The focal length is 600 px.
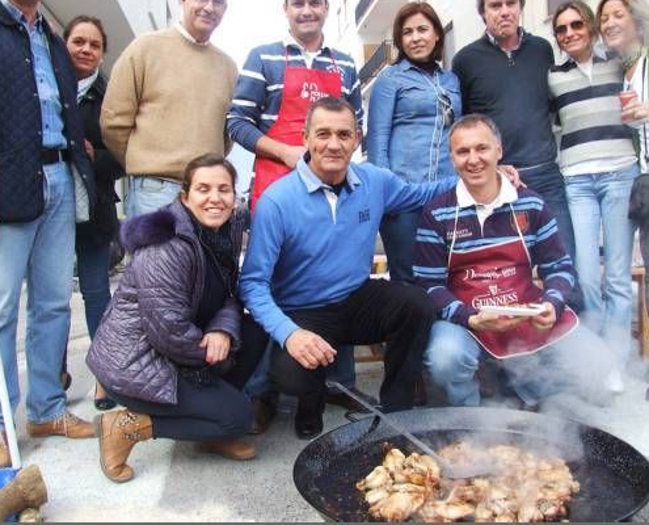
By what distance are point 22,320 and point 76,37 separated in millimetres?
3832

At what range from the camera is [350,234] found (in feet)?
8.94

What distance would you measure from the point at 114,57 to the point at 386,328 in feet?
37.9

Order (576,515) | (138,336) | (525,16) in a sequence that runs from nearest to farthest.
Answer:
(576,515), (138,336), (525,16)

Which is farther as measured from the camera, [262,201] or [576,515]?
[262,201]

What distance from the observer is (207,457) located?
2.58m

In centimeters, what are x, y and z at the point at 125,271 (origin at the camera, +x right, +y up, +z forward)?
(-80, -3, 244)

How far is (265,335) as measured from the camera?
105 inches

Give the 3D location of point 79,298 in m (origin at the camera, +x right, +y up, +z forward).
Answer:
(-3.32, -0.49, 8.21)

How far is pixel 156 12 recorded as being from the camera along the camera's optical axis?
556 inches

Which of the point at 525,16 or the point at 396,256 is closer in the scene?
the point at 396,256

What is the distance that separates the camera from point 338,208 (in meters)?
2.70

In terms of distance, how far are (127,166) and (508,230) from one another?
6.12ft

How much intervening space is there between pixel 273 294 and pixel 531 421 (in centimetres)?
123

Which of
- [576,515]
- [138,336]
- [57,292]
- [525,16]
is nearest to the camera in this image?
[576,515]

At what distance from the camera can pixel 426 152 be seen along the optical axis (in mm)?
3009

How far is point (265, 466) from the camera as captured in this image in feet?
8.11

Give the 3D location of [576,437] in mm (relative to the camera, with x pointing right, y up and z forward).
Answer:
(878, -610, 2068)

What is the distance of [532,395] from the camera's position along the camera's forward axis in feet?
9.24

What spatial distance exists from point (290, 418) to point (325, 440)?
1005 mm

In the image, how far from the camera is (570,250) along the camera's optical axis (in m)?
3.14

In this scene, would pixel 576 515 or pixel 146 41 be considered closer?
pixel 576 515

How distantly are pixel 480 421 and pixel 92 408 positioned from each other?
2150 mm
